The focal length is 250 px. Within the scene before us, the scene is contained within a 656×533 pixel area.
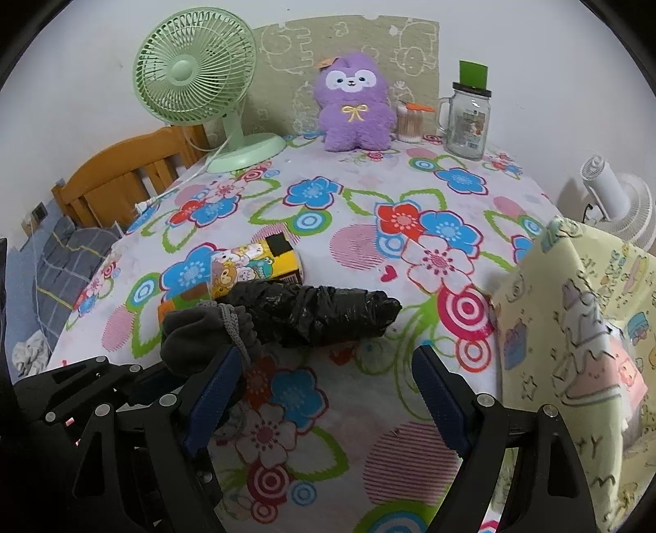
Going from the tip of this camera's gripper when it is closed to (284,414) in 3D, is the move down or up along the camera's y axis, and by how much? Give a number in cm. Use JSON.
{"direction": "down", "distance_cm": 4.9}

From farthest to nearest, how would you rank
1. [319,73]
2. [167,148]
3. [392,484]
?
[167,148], [319,73], [392,484]

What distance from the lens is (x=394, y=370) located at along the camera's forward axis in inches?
6.19

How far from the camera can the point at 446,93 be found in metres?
0.39

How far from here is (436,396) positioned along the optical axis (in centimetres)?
8.5

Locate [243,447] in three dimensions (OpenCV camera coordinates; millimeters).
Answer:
(-53, 107, 130)

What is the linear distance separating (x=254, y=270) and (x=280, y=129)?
0.48 metres

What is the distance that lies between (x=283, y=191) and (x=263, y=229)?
85 mm

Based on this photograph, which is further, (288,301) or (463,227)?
(463,227)

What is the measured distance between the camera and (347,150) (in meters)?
0.41

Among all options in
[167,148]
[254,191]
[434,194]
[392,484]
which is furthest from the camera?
[167,148]

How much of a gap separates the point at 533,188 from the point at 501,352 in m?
0.35

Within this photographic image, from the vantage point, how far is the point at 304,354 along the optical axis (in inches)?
6.78

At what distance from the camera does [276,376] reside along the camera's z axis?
0.16 metres

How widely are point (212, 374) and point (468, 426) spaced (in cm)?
9.4

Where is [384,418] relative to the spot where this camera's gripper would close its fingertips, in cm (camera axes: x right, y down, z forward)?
(3.5, 4.8, 0.7)

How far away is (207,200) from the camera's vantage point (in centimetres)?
34.4

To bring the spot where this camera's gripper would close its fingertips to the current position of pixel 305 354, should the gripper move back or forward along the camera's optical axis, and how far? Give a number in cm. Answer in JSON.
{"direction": "forward", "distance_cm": 4.2}

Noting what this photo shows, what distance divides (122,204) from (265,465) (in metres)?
0.96

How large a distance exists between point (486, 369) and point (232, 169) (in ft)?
1.54

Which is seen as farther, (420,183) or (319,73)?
(319,73)

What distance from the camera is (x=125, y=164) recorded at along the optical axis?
21.13 inches

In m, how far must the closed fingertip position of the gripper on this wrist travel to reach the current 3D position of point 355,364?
0.04

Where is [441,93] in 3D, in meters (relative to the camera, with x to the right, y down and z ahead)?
(0.251, -0.407, 0.393)

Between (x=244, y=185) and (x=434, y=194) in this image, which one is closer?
(x=434, y=194)

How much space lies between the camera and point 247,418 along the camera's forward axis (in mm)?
144

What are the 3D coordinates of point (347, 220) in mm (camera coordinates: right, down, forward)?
(23, -64, 266)
